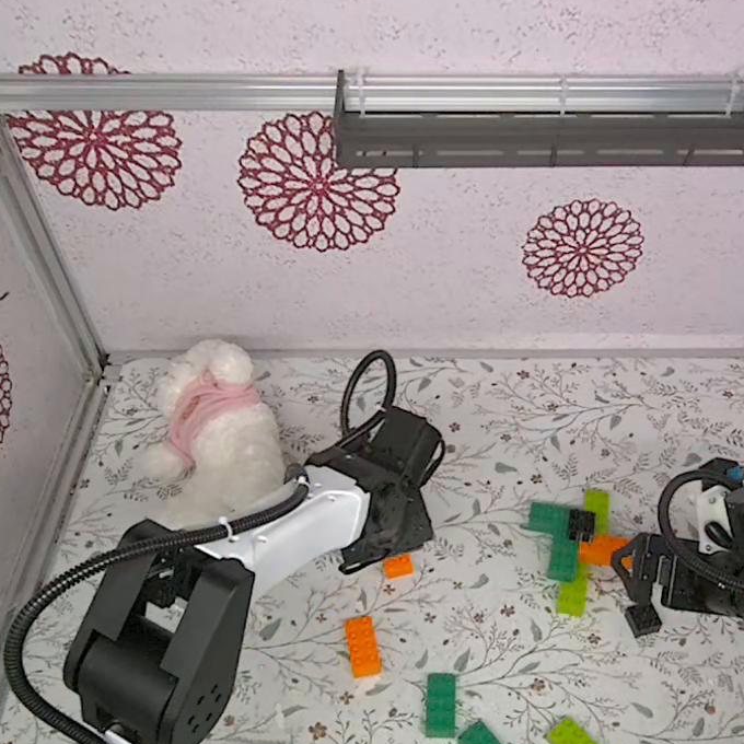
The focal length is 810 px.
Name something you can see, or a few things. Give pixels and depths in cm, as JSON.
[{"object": "orange lego brick", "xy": [361, 632], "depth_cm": 93.7}, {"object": "orange lego brick", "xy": [599, 551], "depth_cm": 97.7}, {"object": "dark green lego brick", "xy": [553, 520], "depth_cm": 101.1}, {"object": "lime lego brick", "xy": [597, 502], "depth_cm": 103.5}, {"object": "white plush bunny pink shirt", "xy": [219, 452], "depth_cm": 103.3}]
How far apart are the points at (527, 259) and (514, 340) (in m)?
0.150
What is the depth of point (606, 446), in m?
1.131
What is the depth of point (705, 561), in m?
0.747
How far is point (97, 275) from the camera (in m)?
1.155
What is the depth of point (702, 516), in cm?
77.3
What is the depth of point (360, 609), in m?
0.970
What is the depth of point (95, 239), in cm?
111.5
